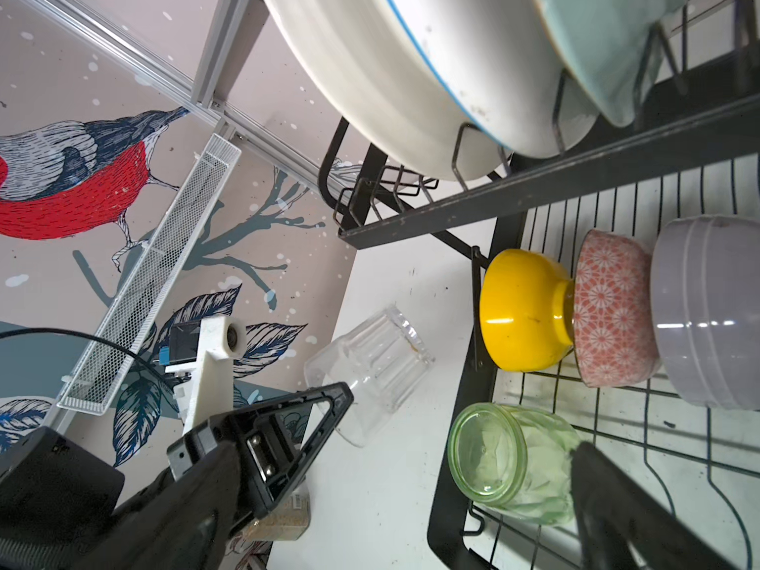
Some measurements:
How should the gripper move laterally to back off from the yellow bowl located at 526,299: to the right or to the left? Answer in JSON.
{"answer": "left"}
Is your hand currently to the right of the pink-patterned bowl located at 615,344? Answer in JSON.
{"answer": false}
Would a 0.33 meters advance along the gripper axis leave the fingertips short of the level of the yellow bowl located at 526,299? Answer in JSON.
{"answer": false}
